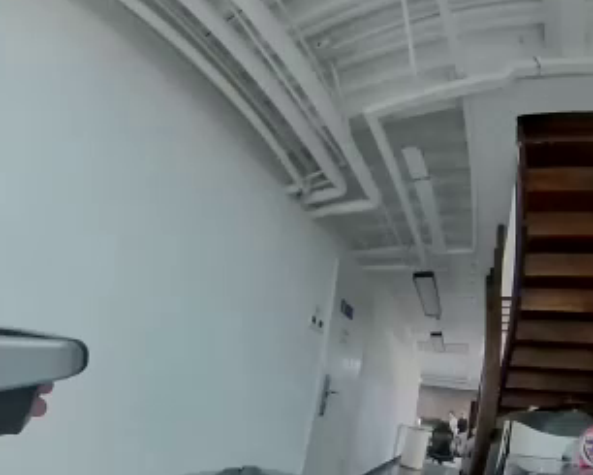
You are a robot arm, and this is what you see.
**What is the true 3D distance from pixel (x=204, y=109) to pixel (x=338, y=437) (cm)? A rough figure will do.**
Best guess: 275 centimetres.

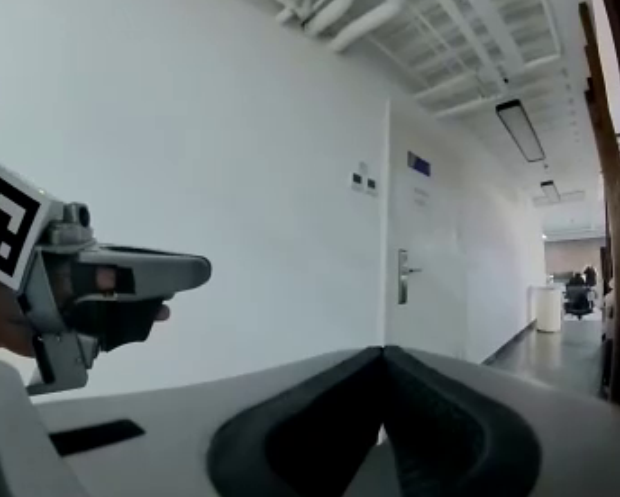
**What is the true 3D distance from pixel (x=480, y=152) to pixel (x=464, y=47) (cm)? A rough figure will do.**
Best guess: 153 centimetres.

